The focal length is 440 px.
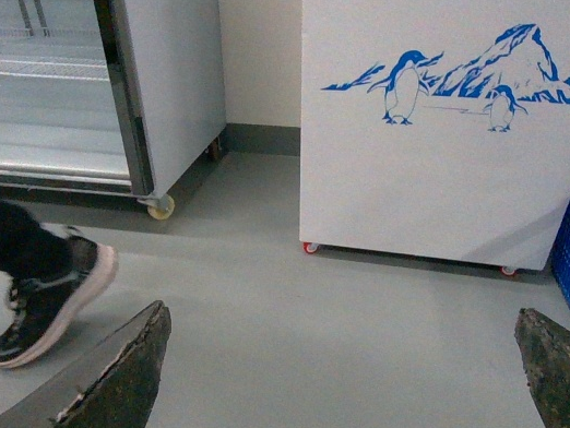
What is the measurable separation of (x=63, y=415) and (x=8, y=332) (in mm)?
888

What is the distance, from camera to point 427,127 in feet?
2.474

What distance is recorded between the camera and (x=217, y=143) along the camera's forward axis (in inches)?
55.89

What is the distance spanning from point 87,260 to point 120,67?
36.5 centimetres

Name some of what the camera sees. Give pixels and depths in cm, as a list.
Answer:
- black shoe (47, 300): 76.6 cm

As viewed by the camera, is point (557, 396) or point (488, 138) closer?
point (557, 396)

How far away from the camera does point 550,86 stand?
67.8 centimetres

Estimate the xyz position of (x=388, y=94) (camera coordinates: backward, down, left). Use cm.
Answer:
(-74.7, -20.5, -17.7)

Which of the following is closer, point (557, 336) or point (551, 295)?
point (557, 336)

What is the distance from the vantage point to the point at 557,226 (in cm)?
79.5

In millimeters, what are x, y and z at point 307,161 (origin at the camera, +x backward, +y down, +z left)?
(-845, -102, -44)

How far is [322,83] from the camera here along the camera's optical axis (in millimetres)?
761

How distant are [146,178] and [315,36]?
466 mm

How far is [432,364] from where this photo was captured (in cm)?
72.8

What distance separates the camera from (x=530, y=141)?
2.389ft

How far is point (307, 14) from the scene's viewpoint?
2.357 ft

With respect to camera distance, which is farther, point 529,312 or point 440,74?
point 440,74
